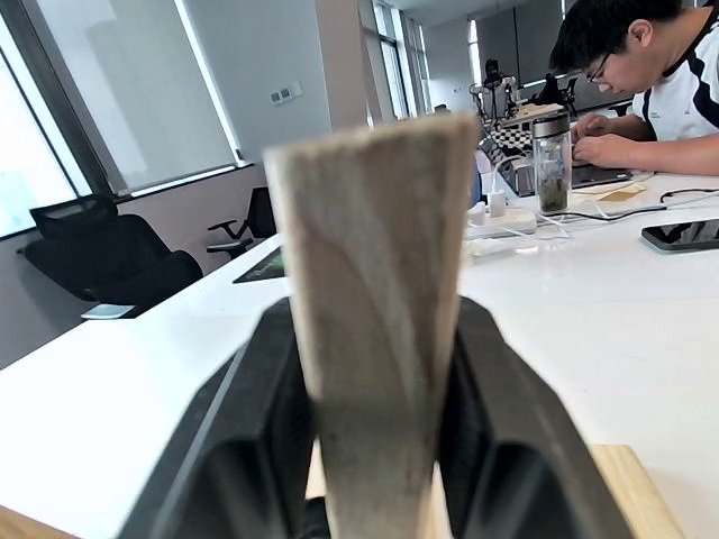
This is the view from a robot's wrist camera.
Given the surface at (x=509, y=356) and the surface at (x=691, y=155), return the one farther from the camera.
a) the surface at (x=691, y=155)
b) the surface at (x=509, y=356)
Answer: a
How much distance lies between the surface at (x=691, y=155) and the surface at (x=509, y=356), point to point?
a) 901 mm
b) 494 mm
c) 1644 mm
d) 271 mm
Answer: a
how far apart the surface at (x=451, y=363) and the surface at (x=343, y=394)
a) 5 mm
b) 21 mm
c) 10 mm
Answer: b
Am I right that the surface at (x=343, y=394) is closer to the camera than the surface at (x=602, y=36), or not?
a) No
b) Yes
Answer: b
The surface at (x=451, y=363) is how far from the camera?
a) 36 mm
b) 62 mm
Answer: b
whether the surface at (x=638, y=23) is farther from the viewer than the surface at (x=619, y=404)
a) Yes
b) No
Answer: a
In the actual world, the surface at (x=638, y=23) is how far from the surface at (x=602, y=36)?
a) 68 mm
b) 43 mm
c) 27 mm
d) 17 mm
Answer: a
